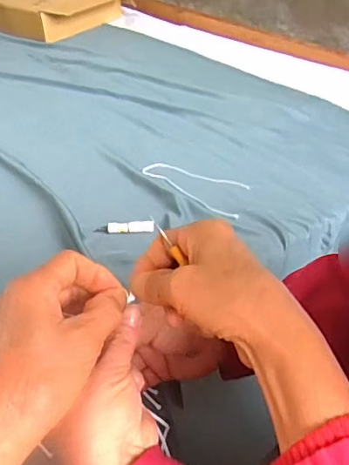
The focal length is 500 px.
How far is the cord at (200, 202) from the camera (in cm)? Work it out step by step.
Edges: (156, 163), (250, 190)
True size ≈ 14.8 cm
Apparent size = √((250 − 156)² + (190 − 163)²) = 98 px
Distance = focal length × true size ÷ apparent size = 500 × 14.8 ÷ 98 = 75.5 cm
